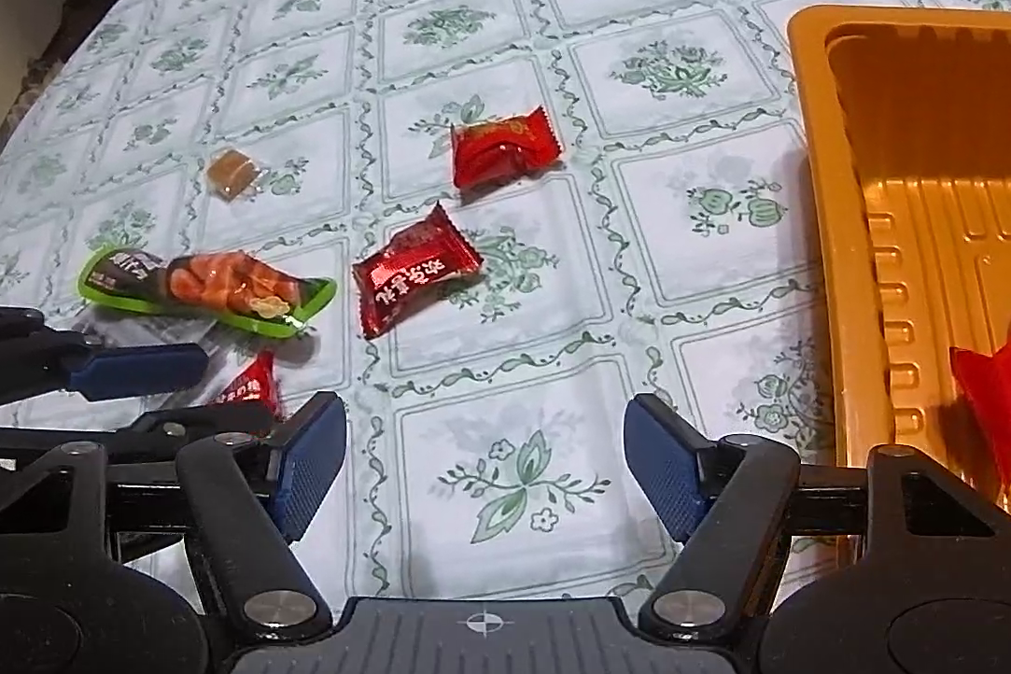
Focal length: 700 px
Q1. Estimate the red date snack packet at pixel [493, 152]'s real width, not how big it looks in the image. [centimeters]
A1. 2.5cm.

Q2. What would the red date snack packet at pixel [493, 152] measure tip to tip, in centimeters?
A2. 4.6cm.

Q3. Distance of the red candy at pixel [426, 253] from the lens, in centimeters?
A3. 26.7cm.

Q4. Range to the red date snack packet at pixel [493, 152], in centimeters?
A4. 28.9cm.

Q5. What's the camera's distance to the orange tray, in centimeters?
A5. 22.4cm.

